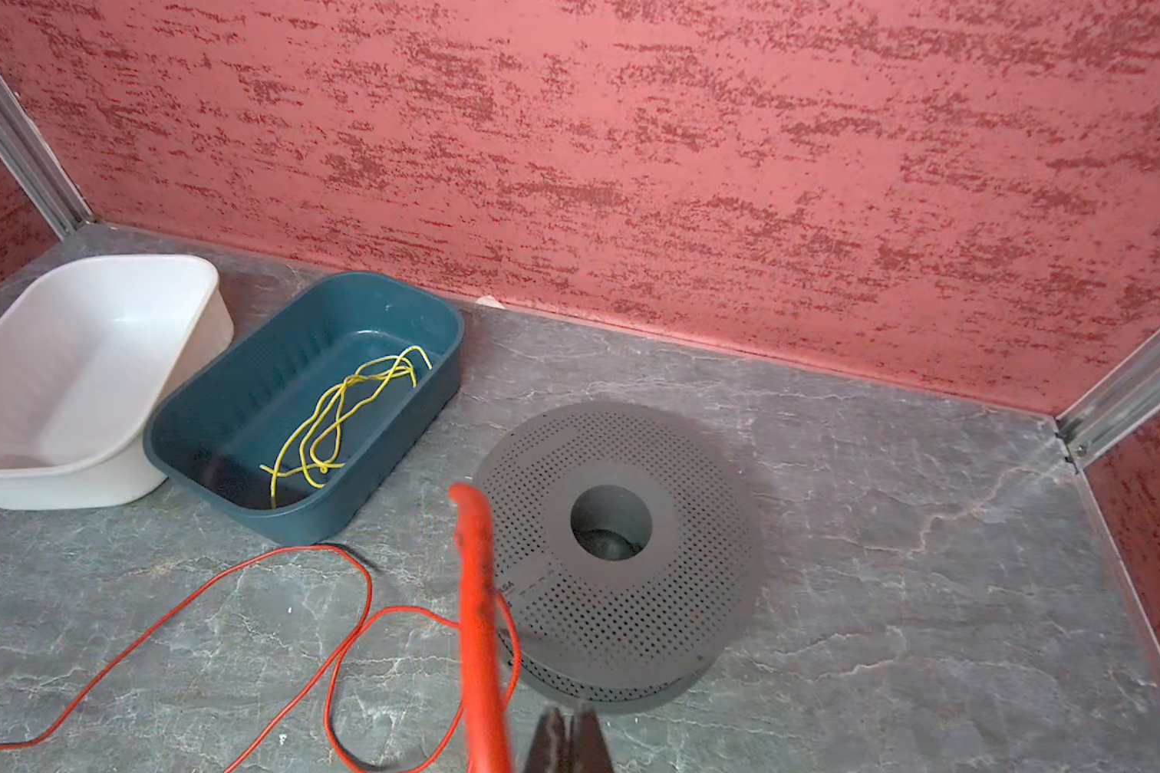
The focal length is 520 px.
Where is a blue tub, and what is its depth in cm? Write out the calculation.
Location: (217, 429)
Opposite edges: (246, 338), (396, 463)
Span in the image = sqrt((396 - 246)^2 + (463 - 338)^2) = 195 px
Actual span: about 17.1 cm
Depth = focal length * actual span / span in the image = 520 * 17.1 / 195 = 45.6 cm
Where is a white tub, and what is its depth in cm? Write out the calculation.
Location: (28, 429)
Opposite edges: (9, 508), (130, 255)
Span in the image = sqrt((130 - 9)^2 + (508 - 255)^2) = 280 px
Actual span: about 24.3 cm
Depth = focal length * actual span / span in the image = 520 * 24.3 / 280 = 45.1 cm
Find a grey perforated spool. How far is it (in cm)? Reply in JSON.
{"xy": [621, 509], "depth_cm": 38.2}
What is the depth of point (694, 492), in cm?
36.6
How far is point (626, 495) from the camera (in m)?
0.371
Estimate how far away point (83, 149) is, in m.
0.608
